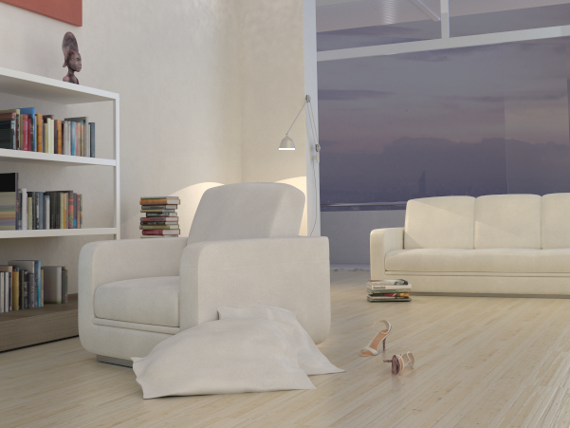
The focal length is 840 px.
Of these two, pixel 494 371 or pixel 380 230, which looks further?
pixel 380 230

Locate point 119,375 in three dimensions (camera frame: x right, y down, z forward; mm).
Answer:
(-724, 700, 3702)

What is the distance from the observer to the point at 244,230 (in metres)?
4.17

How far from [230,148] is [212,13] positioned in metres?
1.33

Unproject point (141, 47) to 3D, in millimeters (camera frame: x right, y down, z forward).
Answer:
(-1188, -1376, 6881)

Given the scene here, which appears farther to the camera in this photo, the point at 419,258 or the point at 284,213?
the point at 419,258

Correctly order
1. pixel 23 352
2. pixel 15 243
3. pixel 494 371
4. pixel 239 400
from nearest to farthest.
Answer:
pixel 239 400
pixel 494 371
pixel 23 352
pixel 15 243

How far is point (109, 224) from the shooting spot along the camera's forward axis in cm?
644

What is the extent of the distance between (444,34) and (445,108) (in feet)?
18.2

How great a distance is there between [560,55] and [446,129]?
5.97m

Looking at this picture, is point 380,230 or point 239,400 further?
point 380,230

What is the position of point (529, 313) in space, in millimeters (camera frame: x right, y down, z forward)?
(1661, 672, 5804)

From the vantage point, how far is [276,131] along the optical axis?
8.39 m

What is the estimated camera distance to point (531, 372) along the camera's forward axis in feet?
11.9

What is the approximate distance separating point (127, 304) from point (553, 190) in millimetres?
7150

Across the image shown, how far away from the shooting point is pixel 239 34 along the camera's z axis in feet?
28.1

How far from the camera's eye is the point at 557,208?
739 cm

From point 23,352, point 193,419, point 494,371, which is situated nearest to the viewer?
point 193,419

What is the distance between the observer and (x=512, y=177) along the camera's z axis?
10.0 meters

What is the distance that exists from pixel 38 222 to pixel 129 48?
7.03 ft

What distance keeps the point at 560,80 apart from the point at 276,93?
360cm

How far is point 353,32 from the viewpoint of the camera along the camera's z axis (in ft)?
51.5

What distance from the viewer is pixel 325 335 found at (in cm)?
414
